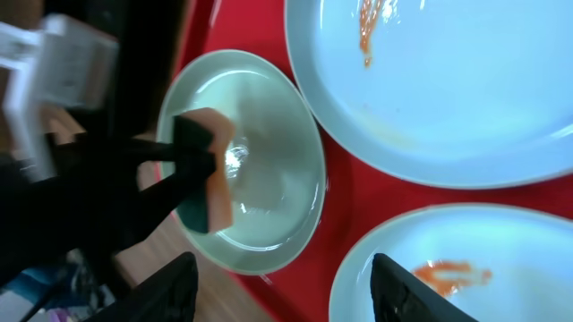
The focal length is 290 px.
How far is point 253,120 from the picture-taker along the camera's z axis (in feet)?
0.781

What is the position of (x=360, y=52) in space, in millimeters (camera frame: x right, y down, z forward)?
(48, -67, 180)

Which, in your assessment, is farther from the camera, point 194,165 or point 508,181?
point 194,165

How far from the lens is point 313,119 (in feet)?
0.639

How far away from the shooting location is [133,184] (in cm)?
17.1

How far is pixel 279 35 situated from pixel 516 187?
17.7 cm

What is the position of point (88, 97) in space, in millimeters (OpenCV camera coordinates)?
(-99, -31, 146)

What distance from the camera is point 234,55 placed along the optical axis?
225mm

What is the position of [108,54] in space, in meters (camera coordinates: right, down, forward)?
(-0.090, -0.054, 0.147)

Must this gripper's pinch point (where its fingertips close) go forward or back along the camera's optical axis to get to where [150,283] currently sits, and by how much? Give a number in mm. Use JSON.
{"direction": "back", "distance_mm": 25}

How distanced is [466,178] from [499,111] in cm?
3.8

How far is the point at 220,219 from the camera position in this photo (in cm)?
22.6

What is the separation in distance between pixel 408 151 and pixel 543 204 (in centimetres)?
6.9

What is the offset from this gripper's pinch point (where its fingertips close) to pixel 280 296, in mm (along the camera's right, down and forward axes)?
(-3, 83, 156)

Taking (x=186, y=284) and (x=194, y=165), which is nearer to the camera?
(x=186, y=284)

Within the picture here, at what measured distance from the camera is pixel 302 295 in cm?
23.8

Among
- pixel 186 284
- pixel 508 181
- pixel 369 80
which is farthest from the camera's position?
pixel 369 80

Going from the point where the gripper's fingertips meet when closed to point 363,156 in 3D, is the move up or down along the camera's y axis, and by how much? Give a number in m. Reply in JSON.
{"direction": "up", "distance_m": 0.037}

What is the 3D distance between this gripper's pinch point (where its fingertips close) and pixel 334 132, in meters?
0.109

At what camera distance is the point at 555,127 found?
0.133 m

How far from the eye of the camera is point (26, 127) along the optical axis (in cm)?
13.2

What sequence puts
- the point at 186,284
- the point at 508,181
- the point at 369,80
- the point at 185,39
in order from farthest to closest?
the point at 185,39
the point at 369,80
the point at 508,181
the point at 186,284

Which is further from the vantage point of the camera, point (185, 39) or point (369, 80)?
point (185, 39)

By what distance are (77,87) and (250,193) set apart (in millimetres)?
148

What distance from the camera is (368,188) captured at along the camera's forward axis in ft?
0.640

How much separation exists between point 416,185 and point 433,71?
0.067 m

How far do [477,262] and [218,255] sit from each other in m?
0.204
